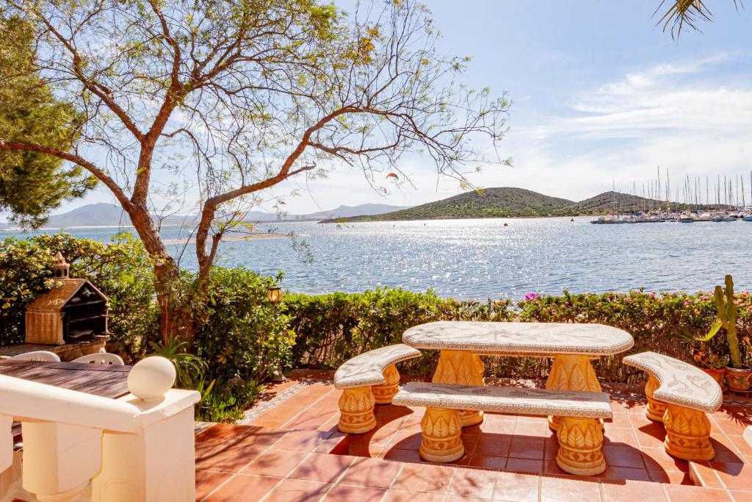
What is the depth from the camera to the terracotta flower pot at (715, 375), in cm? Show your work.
Opposite edges: (701, 368), (724, 390)
Real span across the line of sight ≈ 37.0 cm
Span in pixels = √((724 − 701)² + (390 − 368)²) = 32 px
Focal length ≈ 450 px
Depth = focal length × real span / span in pixels = 450 × 37.0 / 32 = 520.3 cm
